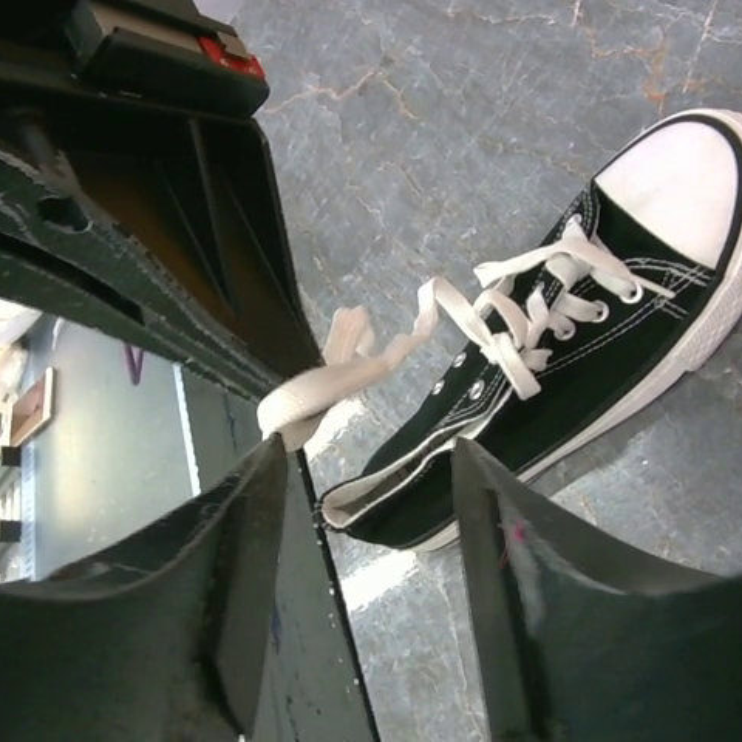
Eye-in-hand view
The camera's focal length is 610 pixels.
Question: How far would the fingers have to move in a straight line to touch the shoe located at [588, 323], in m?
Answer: 0.152 m.

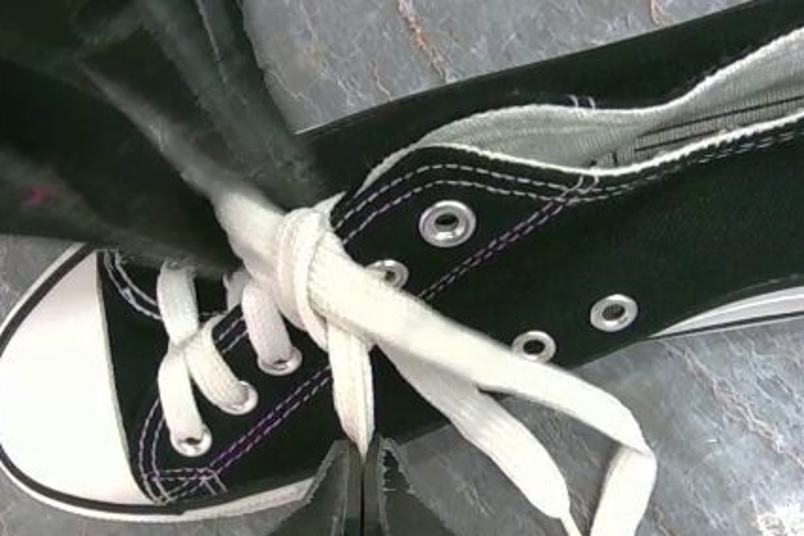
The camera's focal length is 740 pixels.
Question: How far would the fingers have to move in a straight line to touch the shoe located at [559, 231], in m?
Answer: 0.057 m.

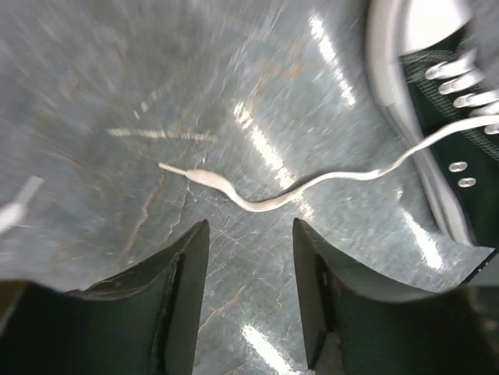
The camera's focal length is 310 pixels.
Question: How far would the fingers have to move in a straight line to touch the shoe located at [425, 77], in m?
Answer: 0.173 m.

